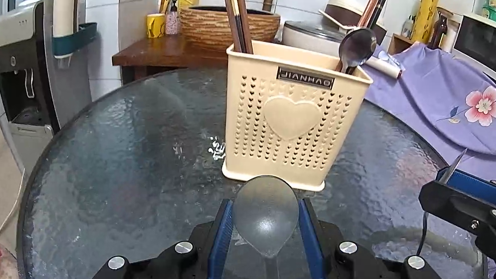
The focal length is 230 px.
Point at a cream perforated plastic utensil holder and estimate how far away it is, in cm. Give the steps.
Pixel: (291, 111)
Endpoints: (226, 107), (351, 125)
Size in the image = √((351 - 226)² + (125 - 107)²) = 126 px
Real size ≈ 13.1 cm
Distance = focal length · real size / size in the image = 230 · 13.1 / 126 = 23.9 cm
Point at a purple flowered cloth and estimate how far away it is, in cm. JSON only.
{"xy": [449, 102], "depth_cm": 67.8}
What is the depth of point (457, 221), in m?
0.087
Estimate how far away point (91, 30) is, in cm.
53.1
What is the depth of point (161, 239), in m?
0.201
